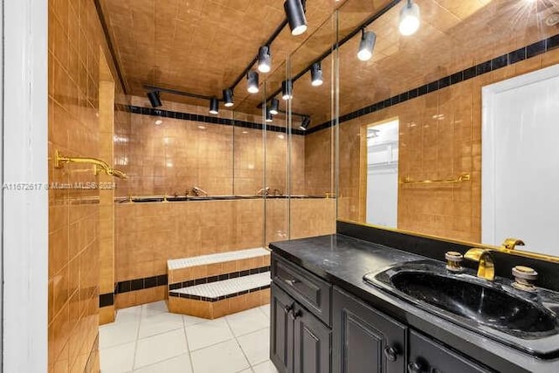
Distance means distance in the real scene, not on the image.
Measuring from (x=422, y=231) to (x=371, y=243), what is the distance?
31cm

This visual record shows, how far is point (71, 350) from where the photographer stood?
1.05m

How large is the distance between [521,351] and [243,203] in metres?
2.87

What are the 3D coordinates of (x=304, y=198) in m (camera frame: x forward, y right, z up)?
(3.47, 0.35, -0.17)

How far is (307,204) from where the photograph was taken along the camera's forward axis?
3410 mm

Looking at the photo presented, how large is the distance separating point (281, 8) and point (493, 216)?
68.5 inches

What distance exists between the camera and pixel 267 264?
297 centimetres

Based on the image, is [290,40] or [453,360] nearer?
[453,360]

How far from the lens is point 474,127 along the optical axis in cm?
133

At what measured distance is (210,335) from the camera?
6.75 feet

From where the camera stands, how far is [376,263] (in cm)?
116

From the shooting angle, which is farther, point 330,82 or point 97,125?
point 330,82

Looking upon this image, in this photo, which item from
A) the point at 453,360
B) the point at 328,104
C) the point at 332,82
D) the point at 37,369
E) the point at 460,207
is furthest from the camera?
the point at 328,104

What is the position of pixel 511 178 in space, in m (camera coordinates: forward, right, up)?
(1.16, 1.10, 0.04)

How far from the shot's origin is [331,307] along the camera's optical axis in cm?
104

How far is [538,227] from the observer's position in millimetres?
991

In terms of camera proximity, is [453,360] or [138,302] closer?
[453,360]

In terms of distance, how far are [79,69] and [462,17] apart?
6.96 ft

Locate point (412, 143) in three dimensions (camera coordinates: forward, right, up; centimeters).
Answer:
(174, 94, 30)

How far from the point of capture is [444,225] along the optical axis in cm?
130

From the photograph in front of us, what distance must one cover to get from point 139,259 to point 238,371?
1.62 m

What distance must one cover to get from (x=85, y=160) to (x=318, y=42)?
1.87 meters

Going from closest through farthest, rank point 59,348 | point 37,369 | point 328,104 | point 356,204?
point 37,369 < point 59,348 < point 356,204 < point 328,104
